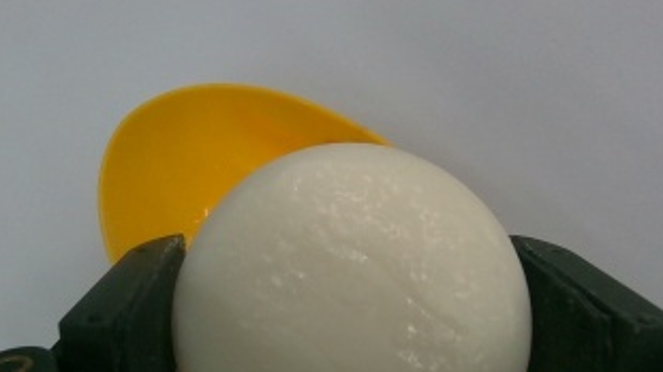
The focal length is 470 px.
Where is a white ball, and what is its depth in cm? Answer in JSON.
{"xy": [353, 323], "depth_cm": 7.4}
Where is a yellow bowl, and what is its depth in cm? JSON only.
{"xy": [199, 137], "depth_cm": 13.8}
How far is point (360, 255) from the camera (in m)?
0.075
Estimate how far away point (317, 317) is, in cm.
7.4
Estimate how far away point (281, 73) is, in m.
0.187
